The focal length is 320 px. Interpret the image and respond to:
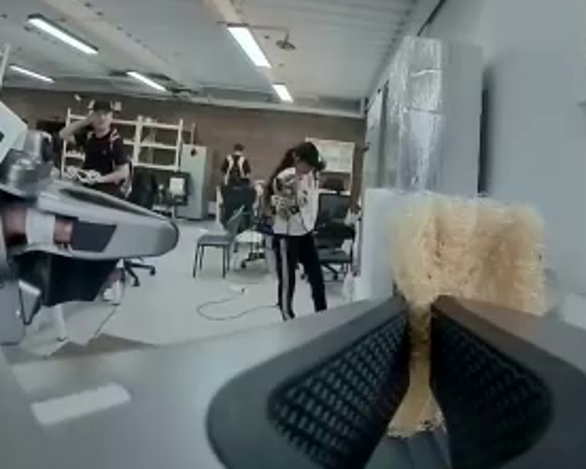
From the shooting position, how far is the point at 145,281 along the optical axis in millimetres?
3920

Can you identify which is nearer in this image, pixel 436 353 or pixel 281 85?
pixel 436 353

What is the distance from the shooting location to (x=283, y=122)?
518.6 cm

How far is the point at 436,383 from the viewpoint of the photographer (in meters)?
0.11

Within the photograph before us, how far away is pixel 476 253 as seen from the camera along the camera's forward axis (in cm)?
10.2

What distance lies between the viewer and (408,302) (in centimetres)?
10.7

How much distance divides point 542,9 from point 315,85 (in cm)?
404.0

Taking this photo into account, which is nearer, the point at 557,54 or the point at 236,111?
the point at 557,54

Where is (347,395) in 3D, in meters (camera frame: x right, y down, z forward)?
(0.012, 0.045, 0.089)

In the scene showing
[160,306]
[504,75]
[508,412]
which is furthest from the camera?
[160,306]

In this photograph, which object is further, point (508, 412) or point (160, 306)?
point (160, 306)

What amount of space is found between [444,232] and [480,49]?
1422 millimetres

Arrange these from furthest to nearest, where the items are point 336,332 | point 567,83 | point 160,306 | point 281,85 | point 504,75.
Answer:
point 281,85 > point 160,306 > point 504,75 > point 567,83 > point 336,332

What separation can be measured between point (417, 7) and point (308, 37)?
4.979ft

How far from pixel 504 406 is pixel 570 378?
0.02 m

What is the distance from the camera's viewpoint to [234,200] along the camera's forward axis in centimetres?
474.9

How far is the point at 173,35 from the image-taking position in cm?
384.9

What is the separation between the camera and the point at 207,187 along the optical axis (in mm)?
5719

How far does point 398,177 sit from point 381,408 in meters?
1.21

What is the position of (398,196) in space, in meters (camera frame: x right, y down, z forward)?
(0.396, -0.138, 1.194)

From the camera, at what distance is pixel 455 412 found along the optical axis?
0.321ft

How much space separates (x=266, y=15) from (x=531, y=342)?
372.8cm

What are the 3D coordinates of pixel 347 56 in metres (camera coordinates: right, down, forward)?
(0.568, -2.245, 3.653)
